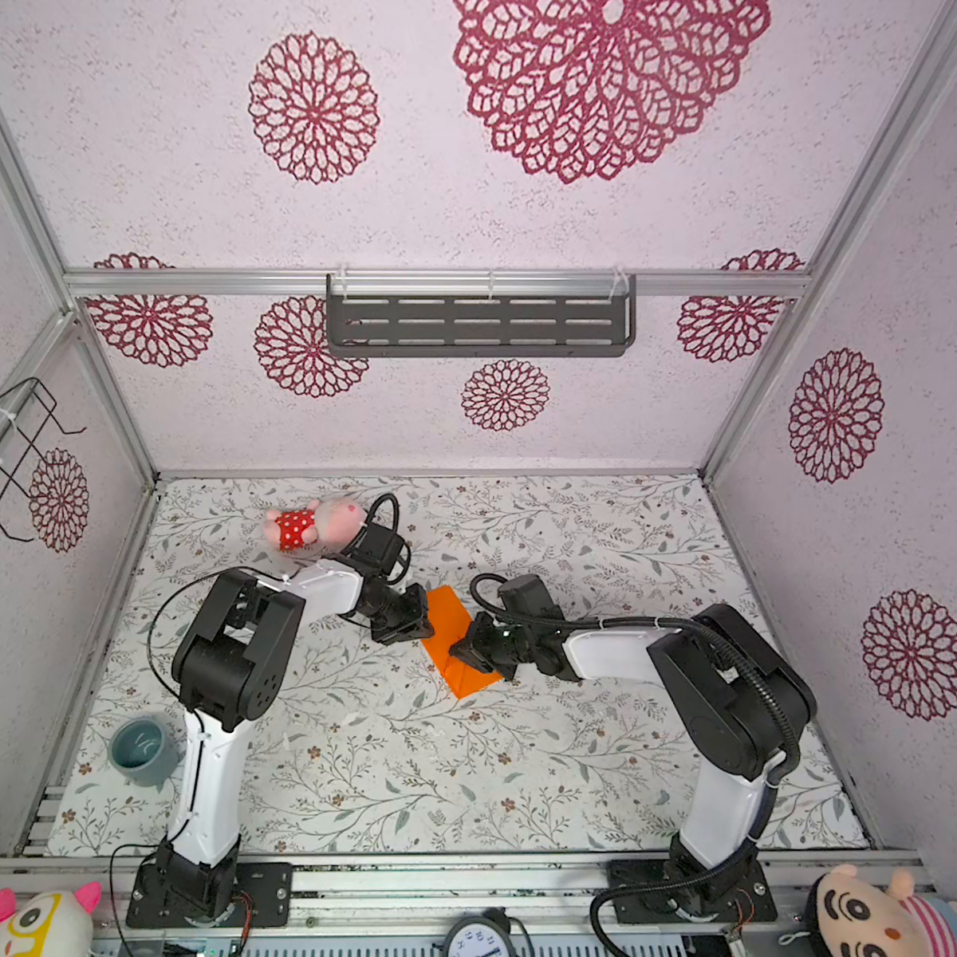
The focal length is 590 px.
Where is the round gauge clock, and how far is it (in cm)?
(490, 934), 70.3 cm
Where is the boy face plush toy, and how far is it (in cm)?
(851, 914), 66.8 cm
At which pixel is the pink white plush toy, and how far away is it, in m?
(54, 923), 0.672 m
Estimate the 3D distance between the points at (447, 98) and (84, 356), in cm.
70.6
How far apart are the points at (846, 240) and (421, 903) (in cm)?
111.5
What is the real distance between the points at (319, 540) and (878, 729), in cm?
90.4
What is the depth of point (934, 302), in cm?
76.4
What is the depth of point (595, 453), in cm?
126.0
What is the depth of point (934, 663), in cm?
76.5
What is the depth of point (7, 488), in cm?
77.4
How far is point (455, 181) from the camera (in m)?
0.849
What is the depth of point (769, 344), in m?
1.043
